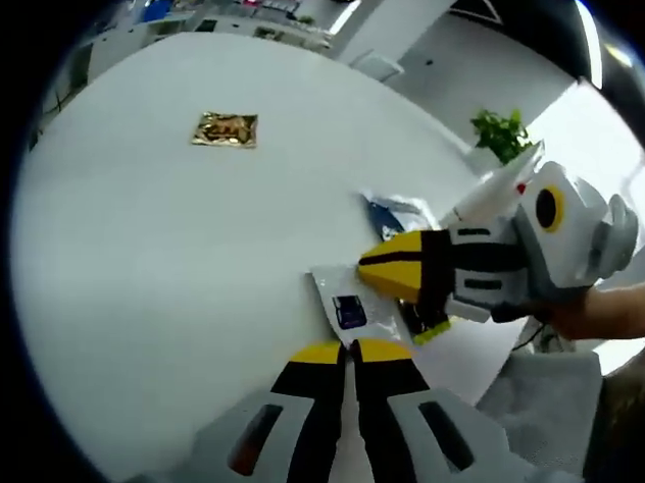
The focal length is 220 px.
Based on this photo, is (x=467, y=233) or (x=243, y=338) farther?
(x=467, y=233)

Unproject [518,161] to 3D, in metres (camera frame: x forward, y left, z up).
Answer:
(0.152, -0.213, 0.092)

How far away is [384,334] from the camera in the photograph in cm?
13.9

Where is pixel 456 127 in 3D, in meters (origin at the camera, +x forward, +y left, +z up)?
(1.969, -1.568, 1.396)

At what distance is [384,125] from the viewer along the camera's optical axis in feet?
1.302

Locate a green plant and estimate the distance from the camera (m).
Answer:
[500,136], 0.591 m

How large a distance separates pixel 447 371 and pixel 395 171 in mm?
260

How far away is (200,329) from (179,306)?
0.018m

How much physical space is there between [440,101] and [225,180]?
2994 mm

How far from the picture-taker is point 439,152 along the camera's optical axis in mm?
526

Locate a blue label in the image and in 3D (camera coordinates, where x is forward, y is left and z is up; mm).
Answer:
(349,311), at (137, -17, -46)

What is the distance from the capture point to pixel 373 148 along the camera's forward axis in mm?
297

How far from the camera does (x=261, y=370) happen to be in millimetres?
99

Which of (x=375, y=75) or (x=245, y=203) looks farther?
(x=375, y=75)

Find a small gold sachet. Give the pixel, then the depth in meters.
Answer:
[226, 130], 0.182 meters

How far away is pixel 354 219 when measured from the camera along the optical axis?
19.1 cm

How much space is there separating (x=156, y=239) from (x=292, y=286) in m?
0.095

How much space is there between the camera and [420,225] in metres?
0.234

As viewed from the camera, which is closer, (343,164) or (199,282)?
(199,282)

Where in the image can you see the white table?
[148,262]

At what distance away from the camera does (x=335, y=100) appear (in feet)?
1.170
